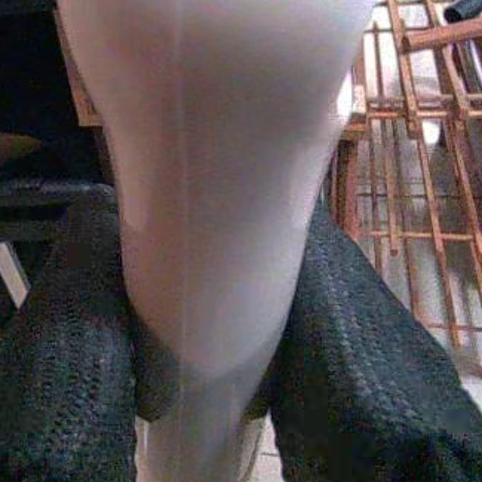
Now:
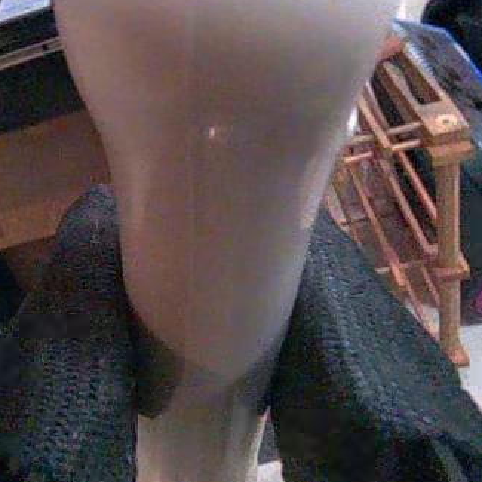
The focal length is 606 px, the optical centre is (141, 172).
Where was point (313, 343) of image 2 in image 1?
on the gripper
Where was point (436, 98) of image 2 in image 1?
out of view
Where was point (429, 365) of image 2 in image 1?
on the gripper
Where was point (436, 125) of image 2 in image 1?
out of view
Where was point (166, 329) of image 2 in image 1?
on the gripper
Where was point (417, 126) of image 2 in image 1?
out of view
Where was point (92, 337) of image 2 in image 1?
on the gripper
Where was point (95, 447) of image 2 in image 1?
on the gripper
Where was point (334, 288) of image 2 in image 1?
on the gripper
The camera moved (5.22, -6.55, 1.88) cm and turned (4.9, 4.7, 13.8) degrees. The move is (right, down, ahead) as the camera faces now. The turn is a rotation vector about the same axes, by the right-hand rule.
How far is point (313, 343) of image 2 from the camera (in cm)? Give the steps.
Same point in image 1: it moves with the camera, so can't triangulate
Depth by eye: about 6.3 cm
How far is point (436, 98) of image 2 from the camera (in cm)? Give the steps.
Same point in image 1: out of view, so can't triangulate
Depth by eye: about 61.5 cm
